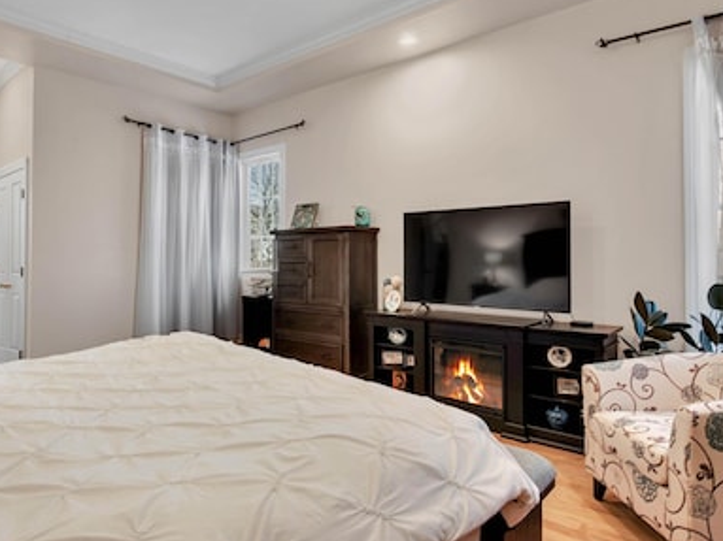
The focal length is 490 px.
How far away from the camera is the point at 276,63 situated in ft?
13.7

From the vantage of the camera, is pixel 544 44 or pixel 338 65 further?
pixel 338 65

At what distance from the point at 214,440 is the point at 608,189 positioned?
295 centimetres

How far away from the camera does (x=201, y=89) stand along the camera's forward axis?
15.2 feet

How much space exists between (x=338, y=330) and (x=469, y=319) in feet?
3.71

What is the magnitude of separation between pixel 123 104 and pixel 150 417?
13.3 feet

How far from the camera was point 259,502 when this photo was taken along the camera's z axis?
0.91 m

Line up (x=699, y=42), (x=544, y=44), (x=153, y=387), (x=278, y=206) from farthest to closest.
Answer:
(x=278, y=206)
(x=544, y=44)
(x=699, y=42)
(x=153, y=387)

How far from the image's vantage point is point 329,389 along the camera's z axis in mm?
1658

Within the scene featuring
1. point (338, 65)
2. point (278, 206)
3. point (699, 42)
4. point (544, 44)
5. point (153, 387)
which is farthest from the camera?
point (278, 206)

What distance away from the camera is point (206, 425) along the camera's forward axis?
1.31 metres

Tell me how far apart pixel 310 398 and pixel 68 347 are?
11.6ft

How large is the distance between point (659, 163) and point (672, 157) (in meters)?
0.07

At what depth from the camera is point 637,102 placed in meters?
3.15

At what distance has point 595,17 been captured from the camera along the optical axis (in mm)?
3285

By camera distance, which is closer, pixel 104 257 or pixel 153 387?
pixel 153 387

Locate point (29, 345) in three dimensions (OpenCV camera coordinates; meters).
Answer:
(-2.79, 0.63, 3.86)

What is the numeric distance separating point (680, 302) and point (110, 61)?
14.6 ft

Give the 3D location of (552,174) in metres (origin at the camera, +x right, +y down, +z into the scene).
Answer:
(1.27, -0.65, 3.43)

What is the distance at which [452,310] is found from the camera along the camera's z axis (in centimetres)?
382

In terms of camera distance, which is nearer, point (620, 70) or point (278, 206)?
point (620, 70)

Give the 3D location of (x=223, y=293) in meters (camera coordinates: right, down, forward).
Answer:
(-1.50, 0.24, 5.15)

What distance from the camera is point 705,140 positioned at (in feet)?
9.69
